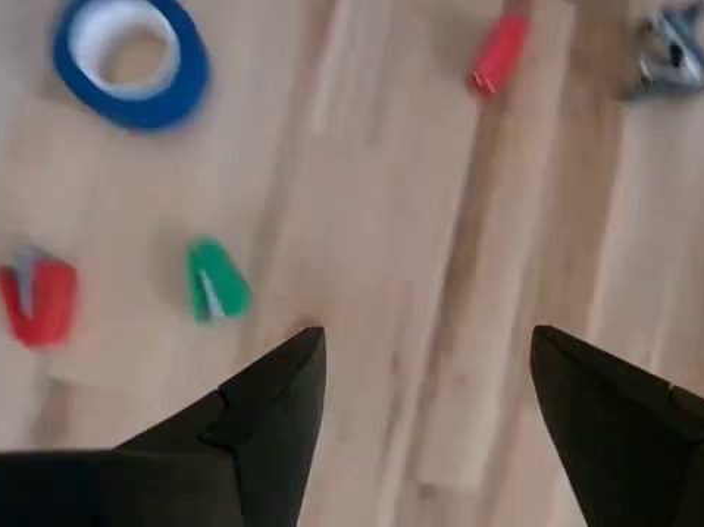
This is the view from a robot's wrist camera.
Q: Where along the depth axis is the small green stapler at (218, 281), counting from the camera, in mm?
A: 227 mm
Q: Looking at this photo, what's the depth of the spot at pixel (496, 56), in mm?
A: 241 mm
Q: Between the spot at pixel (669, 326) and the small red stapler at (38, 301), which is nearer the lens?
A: the small red stapler at (38, 301)
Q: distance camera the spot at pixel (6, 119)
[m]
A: 0.239 m
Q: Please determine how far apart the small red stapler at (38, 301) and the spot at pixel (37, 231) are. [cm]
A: 3.8 cm
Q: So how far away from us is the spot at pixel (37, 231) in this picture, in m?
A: 0.239 m
